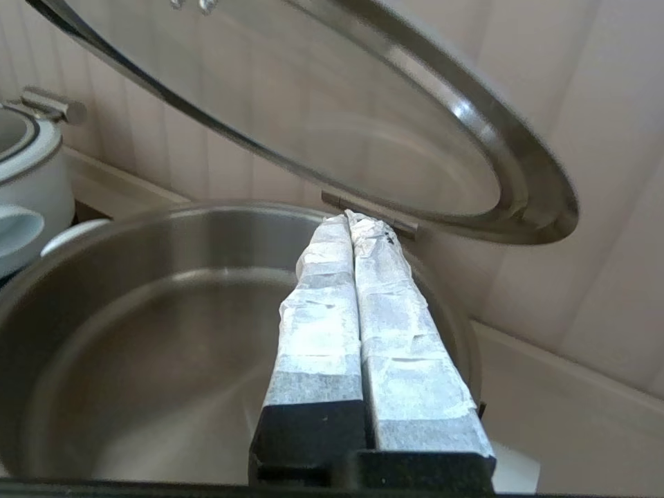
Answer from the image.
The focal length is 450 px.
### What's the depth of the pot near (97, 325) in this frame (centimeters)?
about 37.1 cm

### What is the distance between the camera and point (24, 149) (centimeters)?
about 47.4 cm

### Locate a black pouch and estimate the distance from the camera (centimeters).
not in frame

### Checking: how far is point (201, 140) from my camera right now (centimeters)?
about 55.8 cm

